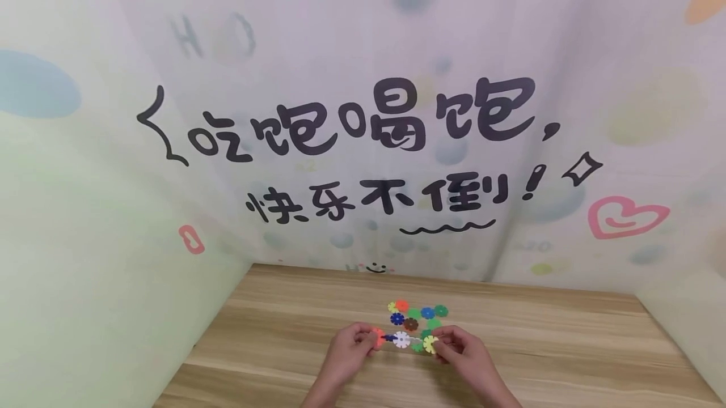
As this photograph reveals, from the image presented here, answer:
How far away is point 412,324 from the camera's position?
61.8cm

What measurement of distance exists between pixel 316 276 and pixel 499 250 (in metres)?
0.481

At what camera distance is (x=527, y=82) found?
38.9cm

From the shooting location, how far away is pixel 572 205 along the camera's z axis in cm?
54.3

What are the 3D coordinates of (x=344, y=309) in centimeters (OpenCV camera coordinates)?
(-4.7, 28.4, 65.8)

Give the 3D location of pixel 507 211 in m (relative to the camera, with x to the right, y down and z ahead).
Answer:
(0.290, 0.016, 0.549)

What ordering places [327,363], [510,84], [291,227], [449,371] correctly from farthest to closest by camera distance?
1. [291,227]
2. [449,371]
3. [327,363]
4. [510,84]

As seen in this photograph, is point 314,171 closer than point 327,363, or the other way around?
point 327,363

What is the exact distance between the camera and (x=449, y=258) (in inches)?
26.35

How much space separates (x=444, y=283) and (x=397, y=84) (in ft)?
1.835

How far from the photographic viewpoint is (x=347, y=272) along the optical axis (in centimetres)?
76.9

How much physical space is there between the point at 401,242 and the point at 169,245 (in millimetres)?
502

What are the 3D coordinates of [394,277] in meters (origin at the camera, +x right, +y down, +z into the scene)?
(0.084, 0.224, 0.744)

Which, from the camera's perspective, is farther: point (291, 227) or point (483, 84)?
point (291, 227)

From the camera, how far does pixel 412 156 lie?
0.495 m

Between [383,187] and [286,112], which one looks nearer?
[286,112]

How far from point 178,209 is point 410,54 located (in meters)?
0.531

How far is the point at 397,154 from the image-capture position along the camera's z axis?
49.7 centimetres

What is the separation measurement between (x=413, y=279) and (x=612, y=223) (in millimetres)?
451

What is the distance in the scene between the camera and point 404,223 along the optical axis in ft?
2.007

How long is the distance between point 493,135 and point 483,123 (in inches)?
1.14

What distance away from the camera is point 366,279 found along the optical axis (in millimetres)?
744

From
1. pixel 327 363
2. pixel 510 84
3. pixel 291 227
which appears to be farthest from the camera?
pixel 291 227
